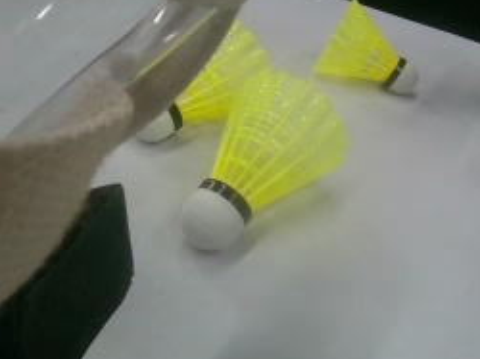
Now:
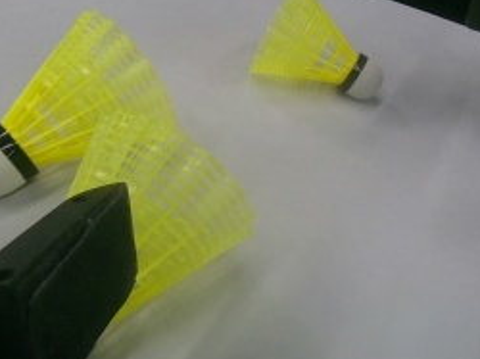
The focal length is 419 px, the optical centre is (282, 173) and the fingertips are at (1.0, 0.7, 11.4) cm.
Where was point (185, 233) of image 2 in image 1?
[309, 148]
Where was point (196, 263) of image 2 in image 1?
[312, 174]
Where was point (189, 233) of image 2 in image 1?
[311, 148]
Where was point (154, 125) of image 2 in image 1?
[290, 78]
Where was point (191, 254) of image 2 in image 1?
[310, 164]
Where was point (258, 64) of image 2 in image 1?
[321, 64]
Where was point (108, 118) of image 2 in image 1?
[254, 77]
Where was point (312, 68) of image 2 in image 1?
[363, 68]
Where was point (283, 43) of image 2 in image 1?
[343, 47]
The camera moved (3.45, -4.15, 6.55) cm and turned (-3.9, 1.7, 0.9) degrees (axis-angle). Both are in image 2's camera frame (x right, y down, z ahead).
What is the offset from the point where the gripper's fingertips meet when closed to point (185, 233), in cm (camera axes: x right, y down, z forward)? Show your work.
In image 1: (309, 148)
Lens distortion: small
Corrected for the turn = (309, 148) rotated by (3.9, -1.7, -0.9) degrees = (296, 119)
Disparity in y = 119 − 233 = -114 px
Pixels from centre = 119 − 173 = -54 px
Depth = (focal length × move down − pixels from centre × move ahead) / disparity = (419 × (-4.15) − (-54) × 6.55) / (-114) = (-1738.85 − (-353.7)) / (-114) = -1385.15 / (-114) = 12.2 cm
Right of the camera = (x − centre x) × depth / focal length = (185 − 282) × 12.2 / 419 = -2.8 cm
Down from the camera = (y − centre y) × depth / focal length = (233 − 173) × 12.2 / 419 = 1.7 cm
Offset = (right, down, depth) − fingertips = (-2.8, 1.7, 12.2) − (1.0, 0.7, 11.4) = (-3.8, 1.0, 0.8) cm
If I closed now, would that point be between the fingertips? maybe
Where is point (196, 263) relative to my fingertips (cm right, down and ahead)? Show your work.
In image 1: (312, 174)
Lens distortion: small
Corrected for the turn = (312, 174) rotated by (3.9, -1.7, -0.9) degrees = (299, 145)
Disparity in y = 145 − 263 = -118 px
Pixels from centre = 145 − 173 = -28 px
Depth = (focal length × move down − pixels from centre × move ahead) / disparity = (419 × (-4.15) − (-28) × 6.55) / (-118) = (-1738.85 − (-183.4)) / (-118) = -1555.45 / (-118) = 13.2 cm
Right of the camera = (x − centre x) × depth / focal length = (196 − 282) × 13.2 / 419 = -2.7 cm
Down from the camera = (y − centre y) × depth / focal length = (263 − 173) × 13.2 / 419 = 2.8 cm
Offset = (right, down, depth) − fingertips = (-2.7, 2.8, 13.2) − (1.0, 0.7, 11.4) = (-3.7, 2.1, 1.8) cm
If I closed now, would that point be between the fingertips? no
